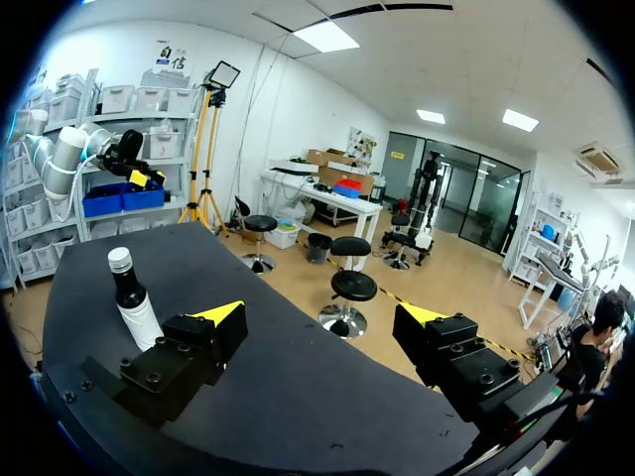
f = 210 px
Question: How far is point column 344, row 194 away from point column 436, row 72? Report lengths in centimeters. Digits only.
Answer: 203.0

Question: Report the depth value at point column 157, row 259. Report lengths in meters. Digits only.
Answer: 0.493

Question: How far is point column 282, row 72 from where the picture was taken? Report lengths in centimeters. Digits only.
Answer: 218.6

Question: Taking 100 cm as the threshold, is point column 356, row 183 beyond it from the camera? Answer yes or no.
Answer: Yes.

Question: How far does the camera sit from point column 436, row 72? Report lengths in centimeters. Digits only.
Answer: 171.1

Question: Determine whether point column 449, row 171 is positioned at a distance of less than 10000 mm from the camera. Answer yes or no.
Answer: Yes.

